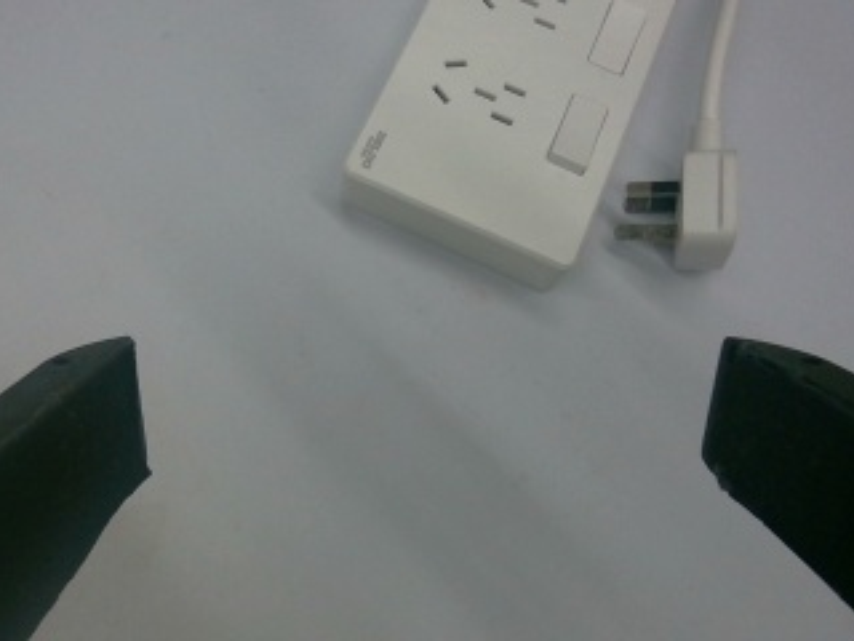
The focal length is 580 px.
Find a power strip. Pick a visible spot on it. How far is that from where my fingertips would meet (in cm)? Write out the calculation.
Where the fingertips would meet: pixel (412, 364), depth ≈ 11.2 cm
Power strip: pixel (487, 142), depth ≈ 19.9 cm
Ahead = object depth − fingertip depth = 19.9 − 11.2 = 8.7 cm
Right of the fingertips ≈ 3.3 cm
Down from the fingertips ≈ -7.0 cm
Straight-line distance = √(ahead² + right² + down²) = √(8.7² + 3.3² + (-7.0)²) = 11.6 cm
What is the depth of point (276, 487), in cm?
19.6
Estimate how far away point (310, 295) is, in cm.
21.2
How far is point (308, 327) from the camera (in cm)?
20.9
